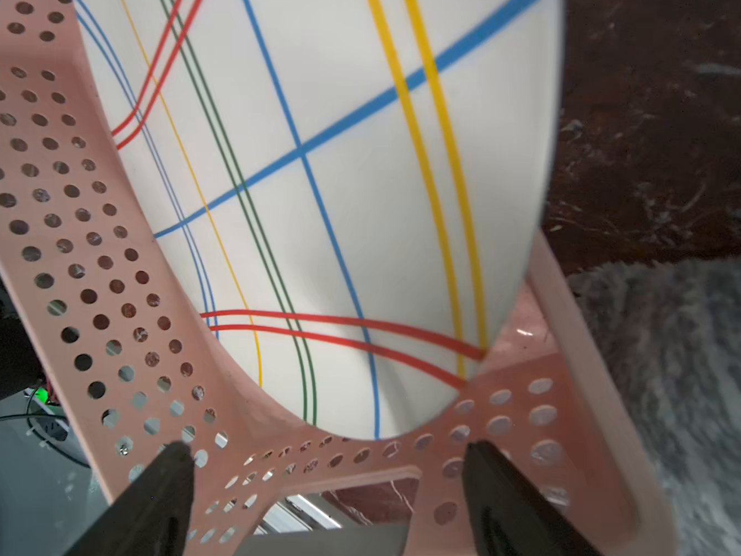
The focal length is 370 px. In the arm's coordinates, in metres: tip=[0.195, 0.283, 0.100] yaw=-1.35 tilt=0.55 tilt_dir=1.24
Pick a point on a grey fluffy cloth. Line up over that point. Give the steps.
Grey fluffy cloth: at (724, 382)
Going straight down, the gripper lands at: (370, 401)
Offset right in the picture: about 0.086 m
Offset up in the picture: about 0.021 m
Picture right, in the arm's axes = (cos(yaw), sin(yaw)) = (cos(-1.35), sin(-1.35)) = (0.219, -0.976)
Picture up, in the arm's axes = (-sin(yaw), cos(yaw)) = (0.976, 0.219)
Move = offset right * picture right + offset up * picture up = 0.086 * (0.219, -0.976) + 0.021 * (0.976, 0.219) = (0.039, -0.079) m
New position = tip + move = (0.195, 0.283) + (0.039, -0.079) = (0.234, 0.204) m
Length of the move = sqrt(0.039^2 + (-0.079)^2) = 0.088 m
Lined up before moving (within 0.02 m)? 0.088 >= 0.02, so no
